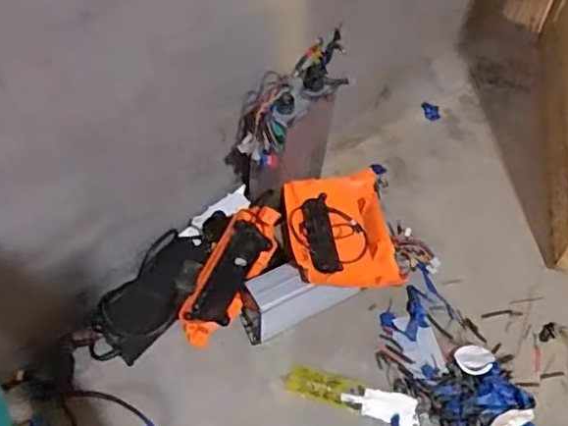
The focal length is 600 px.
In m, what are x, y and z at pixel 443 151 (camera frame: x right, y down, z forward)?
(0.389, -0.149, 1.451)

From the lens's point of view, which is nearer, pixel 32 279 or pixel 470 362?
pixel 32 279

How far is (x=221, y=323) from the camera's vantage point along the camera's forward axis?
106.2 cm

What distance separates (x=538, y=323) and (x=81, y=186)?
843 millimetres

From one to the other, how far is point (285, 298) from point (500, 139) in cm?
73.4

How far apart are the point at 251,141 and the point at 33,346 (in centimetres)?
48.3

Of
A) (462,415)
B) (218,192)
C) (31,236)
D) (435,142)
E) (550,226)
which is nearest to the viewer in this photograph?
(31,236)

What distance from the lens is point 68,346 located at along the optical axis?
3.354 ft

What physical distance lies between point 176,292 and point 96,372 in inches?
7.54

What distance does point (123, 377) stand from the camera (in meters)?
1.04

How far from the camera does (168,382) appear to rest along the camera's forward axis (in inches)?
40.37

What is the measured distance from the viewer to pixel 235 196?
3.891 feet

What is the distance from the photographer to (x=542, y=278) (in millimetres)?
1164

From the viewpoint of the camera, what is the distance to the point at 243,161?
116.7cm

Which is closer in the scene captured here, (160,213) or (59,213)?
(59,213)

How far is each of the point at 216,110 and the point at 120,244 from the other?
28.4 centimetres

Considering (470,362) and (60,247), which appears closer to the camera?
(60,247)

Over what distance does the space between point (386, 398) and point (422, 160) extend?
570 mm

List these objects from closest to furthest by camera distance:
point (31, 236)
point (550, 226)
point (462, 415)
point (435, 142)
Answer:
1. point (31, 236)
2. point (462, 415)
3. point (550, 226)
4. point (435, 142)

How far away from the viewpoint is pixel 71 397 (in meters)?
1.00

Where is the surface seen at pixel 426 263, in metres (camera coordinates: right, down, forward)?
(0.279, 0.099, 1.171)

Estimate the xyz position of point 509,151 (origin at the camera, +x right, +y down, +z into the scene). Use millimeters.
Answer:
(537, -146, 1414)

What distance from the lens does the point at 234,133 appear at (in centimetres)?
112.6
